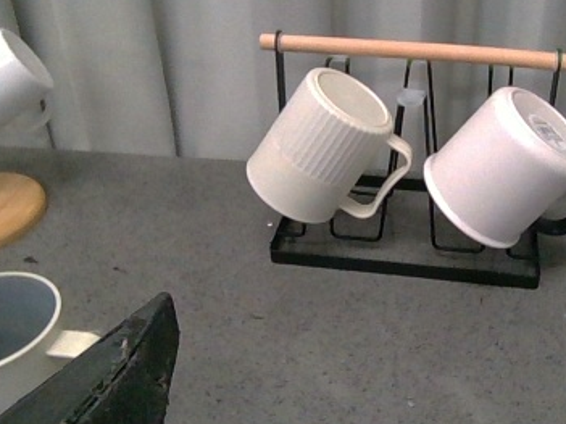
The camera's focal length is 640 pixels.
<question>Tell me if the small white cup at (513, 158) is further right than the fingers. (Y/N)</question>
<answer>Y</answer>
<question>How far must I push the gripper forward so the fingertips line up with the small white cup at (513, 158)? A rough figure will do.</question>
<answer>Around 0.31 m</answer>
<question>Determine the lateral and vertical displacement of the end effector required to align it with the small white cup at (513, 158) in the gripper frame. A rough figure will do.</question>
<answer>0.08 m to the right and 0.15 m down</answer>
